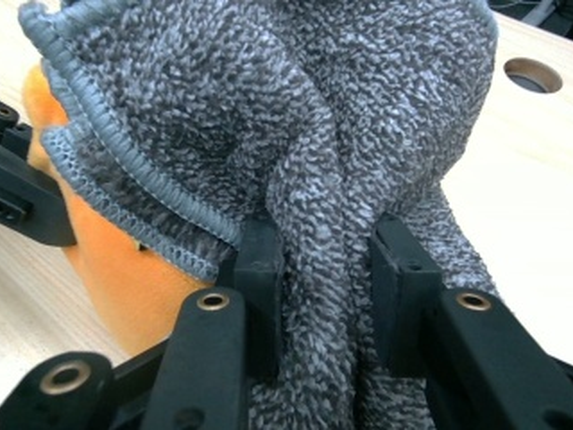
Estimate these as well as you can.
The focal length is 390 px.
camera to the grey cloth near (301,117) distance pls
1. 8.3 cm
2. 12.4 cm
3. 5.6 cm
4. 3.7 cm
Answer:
1. 8.3 cm
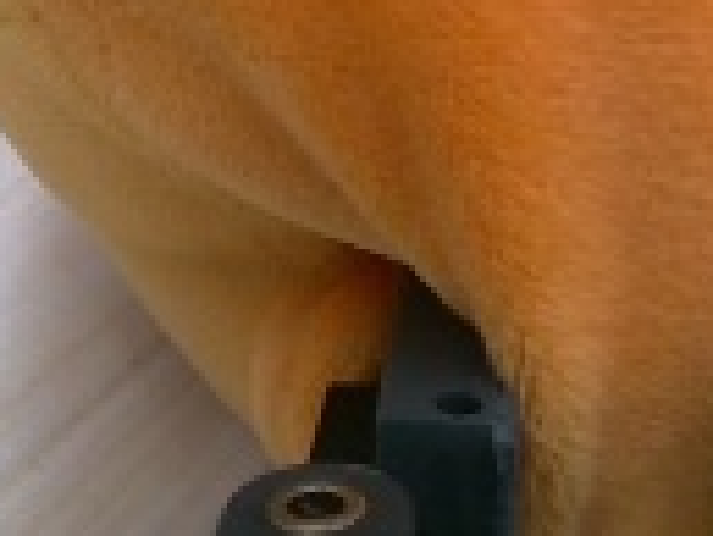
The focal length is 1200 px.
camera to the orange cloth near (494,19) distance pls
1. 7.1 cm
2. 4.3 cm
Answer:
1. 7.1 cm
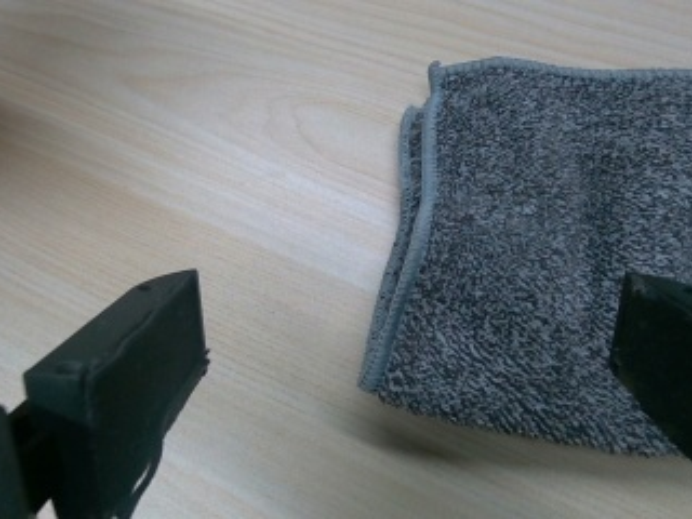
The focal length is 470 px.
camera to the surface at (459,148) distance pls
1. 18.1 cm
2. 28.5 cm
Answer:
1. 18.1 cm
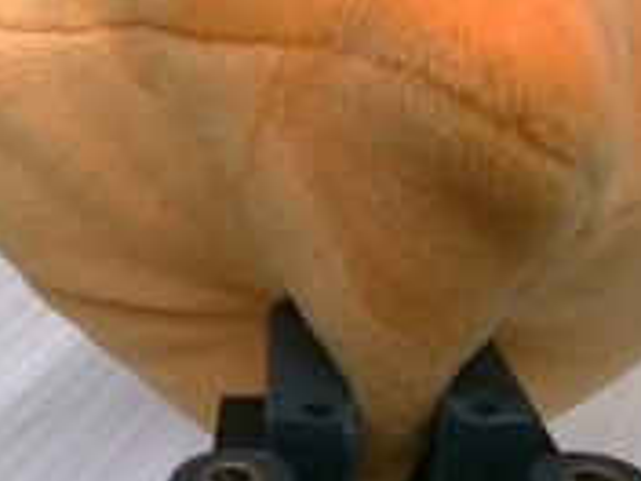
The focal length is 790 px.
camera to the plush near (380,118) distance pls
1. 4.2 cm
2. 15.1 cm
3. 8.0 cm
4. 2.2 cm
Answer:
3. 8.0 cm
